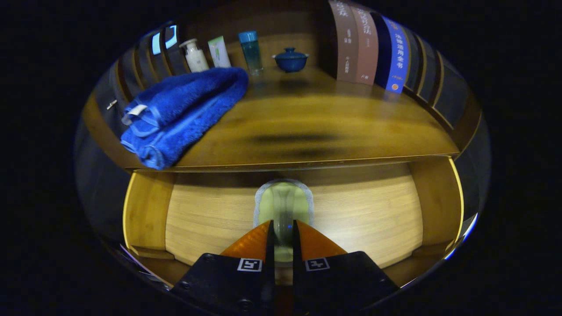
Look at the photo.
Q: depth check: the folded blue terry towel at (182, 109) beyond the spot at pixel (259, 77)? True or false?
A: false
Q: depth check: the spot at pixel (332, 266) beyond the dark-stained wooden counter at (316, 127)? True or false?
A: false
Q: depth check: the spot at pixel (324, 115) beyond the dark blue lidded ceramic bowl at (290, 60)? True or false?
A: false
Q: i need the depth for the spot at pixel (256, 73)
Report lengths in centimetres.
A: The range from the camera to the spot at pixel (256, 73) is 25.8 centimetres.
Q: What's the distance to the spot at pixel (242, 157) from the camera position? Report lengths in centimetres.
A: From the lens, the spot at pixel (242, 157) is about 12.1 centimetres away.
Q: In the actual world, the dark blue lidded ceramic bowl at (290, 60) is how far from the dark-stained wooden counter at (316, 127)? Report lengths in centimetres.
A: distance from the dark blue lidded ceramic bowl at (290, 60) to the dark-stained wooden counter at (316, 127) is roughly 19.2 centimetres
